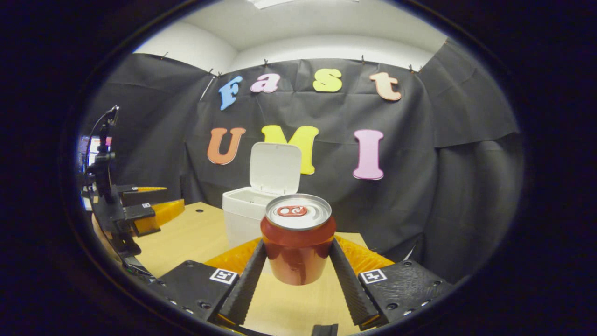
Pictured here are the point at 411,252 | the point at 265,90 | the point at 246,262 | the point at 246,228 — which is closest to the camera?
the point at 246,262

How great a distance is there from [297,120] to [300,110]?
80 millimetres

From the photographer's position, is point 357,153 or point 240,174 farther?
point 240,174

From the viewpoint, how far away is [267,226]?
0.103m

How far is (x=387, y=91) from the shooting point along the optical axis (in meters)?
0.683

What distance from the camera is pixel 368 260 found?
0.262 ft

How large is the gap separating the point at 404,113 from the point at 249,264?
0.981m

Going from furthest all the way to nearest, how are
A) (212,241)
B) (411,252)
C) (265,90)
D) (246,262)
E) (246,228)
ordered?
(265,90)
(411,252)
(212,241)
(246,228)
(246,262)

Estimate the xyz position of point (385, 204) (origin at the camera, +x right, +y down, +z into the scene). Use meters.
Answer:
(0.466, 0.200, 0.710)

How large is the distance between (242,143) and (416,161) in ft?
3.571

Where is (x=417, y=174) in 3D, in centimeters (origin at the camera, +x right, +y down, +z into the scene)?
(66.2, 1.3, 65.0)

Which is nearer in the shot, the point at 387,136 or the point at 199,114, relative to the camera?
the point at 387,136

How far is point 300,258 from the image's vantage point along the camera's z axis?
9.5 cm

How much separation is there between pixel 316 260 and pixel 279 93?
1064 millimetres

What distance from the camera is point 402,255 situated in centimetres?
66.4

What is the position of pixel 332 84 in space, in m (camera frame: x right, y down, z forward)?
(0.209, -0.655, 0.802)

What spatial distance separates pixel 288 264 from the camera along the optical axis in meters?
0.099

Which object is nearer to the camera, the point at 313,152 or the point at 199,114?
the point at 313,152

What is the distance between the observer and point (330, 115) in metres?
0.813

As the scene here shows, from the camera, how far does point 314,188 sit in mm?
813

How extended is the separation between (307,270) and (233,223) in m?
0.329

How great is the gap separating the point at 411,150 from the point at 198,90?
1720 mm

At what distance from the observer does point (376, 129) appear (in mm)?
717
